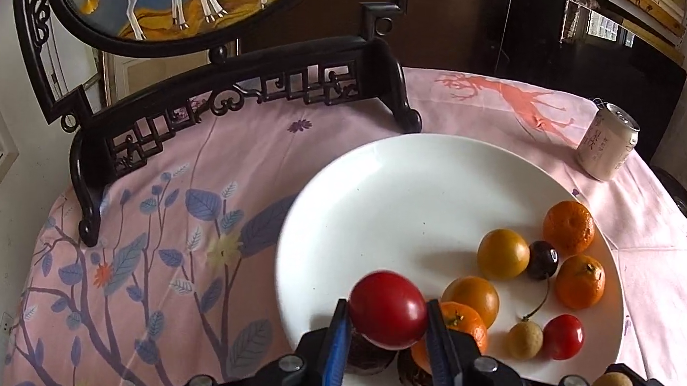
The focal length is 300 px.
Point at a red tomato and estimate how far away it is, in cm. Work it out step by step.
Location: (387, 309)
Endpoints: (355, 284), (422, 336)
Size in the image = √((422 − 355)² + (336 − 284)²) = 85 px
True size ≈ 3.2 cm
Distance = focal length × true size ÷ size in the image = 300 × 3.2 ÷ 85 = 11.3 cm
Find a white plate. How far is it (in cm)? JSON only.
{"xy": [409, 205], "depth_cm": 24.6}
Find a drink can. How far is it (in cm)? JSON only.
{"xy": [608, 141], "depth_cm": 27.9}
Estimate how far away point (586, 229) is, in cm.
20.4
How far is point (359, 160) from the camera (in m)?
0.24
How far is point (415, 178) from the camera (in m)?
0.26
